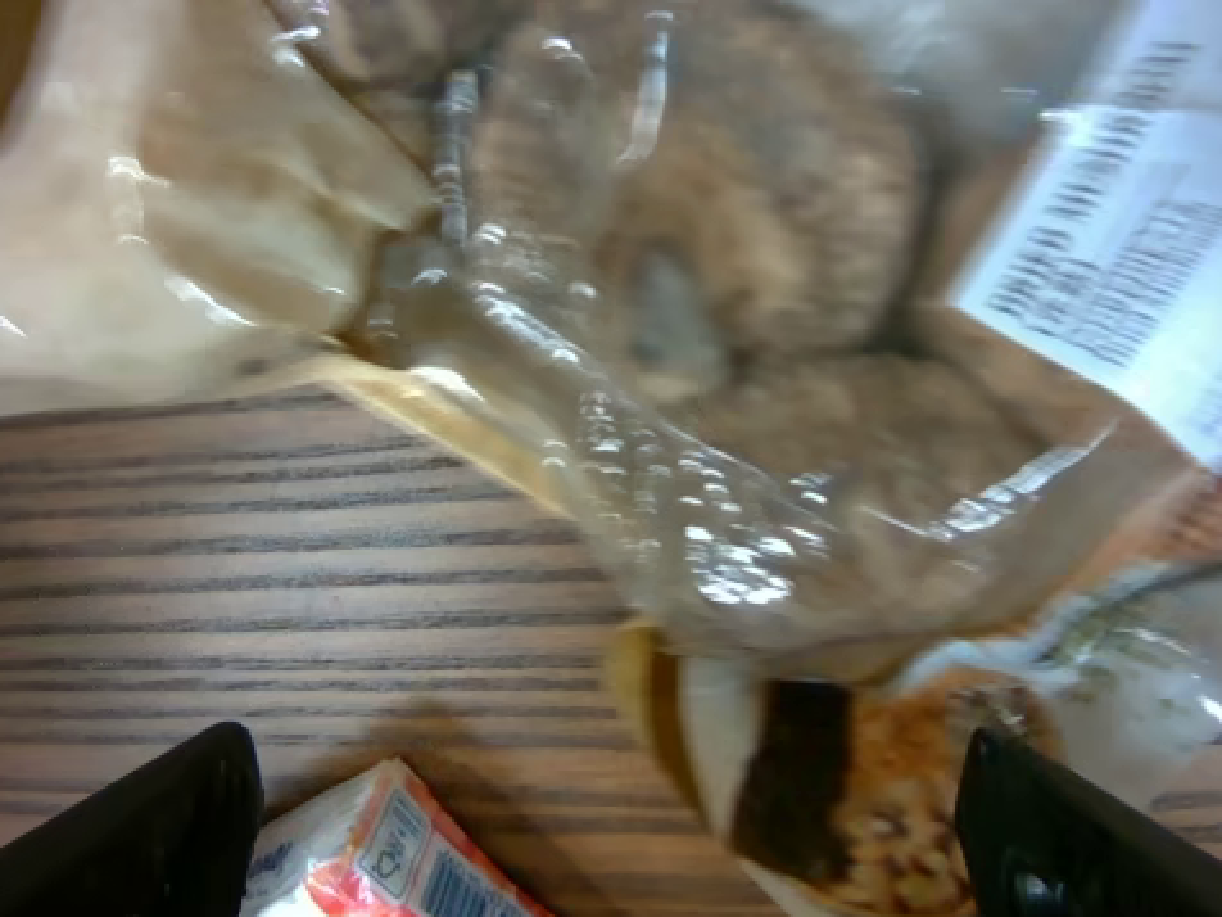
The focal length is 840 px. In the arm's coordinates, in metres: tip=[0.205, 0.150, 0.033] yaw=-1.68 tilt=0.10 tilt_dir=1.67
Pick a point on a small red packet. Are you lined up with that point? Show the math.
Small red packet: pixel (368, 859)
Where the gripper would land: (635, 564)
Gap right in the picture ≈ -0.044 m
Gap up in the picture ≈ -0.053 m
Picture right, in the arm's axes = (cos(yaw), sin(yaw)) = (cos(-1.68), sin(-1.68)) = (-0.109, -0.994)
Picture up, in the arm's axes = (-sin(yaw), cos(yaw)) = (0.994, -0.109)
Move = gap right * picture right + gap up * picture up = -0.044 * (-0.109, -0.994) + (-0.053) * (0.994, -0.109) = (-0.048, 0.050) m
Target = tip + move = (0.205, 0.150) + (-0.048, 0.050) = (0.157, 0.200) m
Length of the move = sqrt((-0.048)^2 + 0.050^2) = 0.069 m
Lined up (within 0.02 m)? 0.069 >= 0.02, so no
